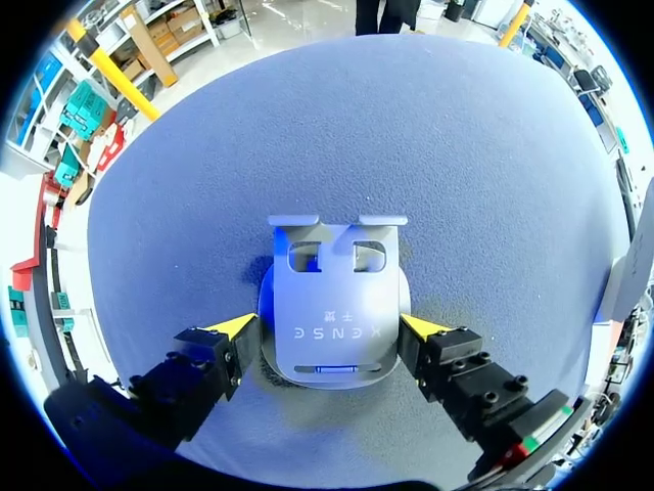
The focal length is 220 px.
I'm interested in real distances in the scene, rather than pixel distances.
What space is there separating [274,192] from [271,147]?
0.032 meters

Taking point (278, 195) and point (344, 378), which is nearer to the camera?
point (344, 378)

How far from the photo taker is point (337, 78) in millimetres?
137

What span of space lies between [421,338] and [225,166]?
14.7 cm

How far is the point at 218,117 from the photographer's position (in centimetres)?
13.3

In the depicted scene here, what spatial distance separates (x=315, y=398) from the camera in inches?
4.07

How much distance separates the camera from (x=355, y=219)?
11.9cm

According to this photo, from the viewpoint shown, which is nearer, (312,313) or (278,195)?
(312,313)

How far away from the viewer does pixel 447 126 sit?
0.130 meters

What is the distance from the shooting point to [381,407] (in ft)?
0.333

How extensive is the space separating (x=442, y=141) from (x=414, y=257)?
0.087 metres

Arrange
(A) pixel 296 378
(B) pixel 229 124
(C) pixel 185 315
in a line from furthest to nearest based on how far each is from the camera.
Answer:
(B) pixel 229 124, (C) pixel 185 315, (A) pixel 296 378

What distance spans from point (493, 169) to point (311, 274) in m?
0.154

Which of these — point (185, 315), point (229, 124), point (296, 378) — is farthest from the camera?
point (229, 124)

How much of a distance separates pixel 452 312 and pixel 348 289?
70mm

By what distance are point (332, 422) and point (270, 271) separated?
0.105 m

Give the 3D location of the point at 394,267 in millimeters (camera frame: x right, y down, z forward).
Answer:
(31, 13, 97)

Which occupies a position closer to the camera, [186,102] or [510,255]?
[510,255]

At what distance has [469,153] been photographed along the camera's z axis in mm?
126

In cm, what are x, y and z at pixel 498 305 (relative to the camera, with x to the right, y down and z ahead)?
(11.6, 4.5, 11.0)

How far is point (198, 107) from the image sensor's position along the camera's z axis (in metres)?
0.136

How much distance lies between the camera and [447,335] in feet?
0.233

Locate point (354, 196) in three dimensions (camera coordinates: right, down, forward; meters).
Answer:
(0.014, -0.025, 0.122)
